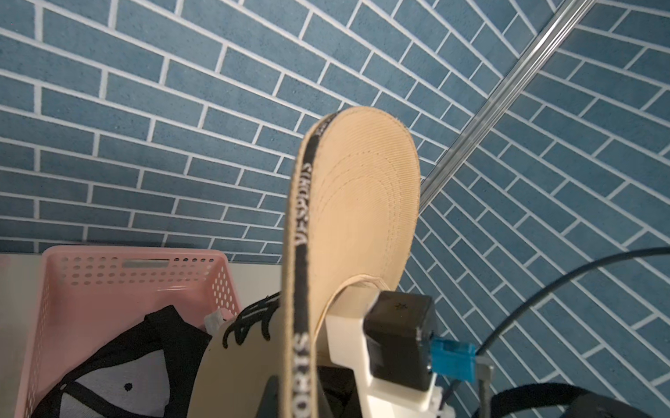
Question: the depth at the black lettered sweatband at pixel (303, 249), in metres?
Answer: 0.053 m

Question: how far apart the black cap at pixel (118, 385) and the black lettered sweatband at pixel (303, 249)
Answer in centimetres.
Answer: 42.9 cm

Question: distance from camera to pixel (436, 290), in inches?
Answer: 29.3 in

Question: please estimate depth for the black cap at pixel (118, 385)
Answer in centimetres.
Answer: 32.8 cm

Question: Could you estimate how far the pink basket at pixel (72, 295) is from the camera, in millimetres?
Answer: 375 mm

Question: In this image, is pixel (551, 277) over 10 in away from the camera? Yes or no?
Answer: Yes

